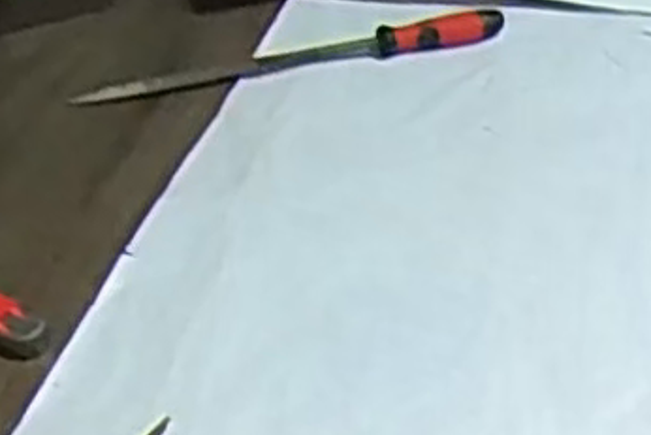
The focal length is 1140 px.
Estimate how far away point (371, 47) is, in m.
0.505
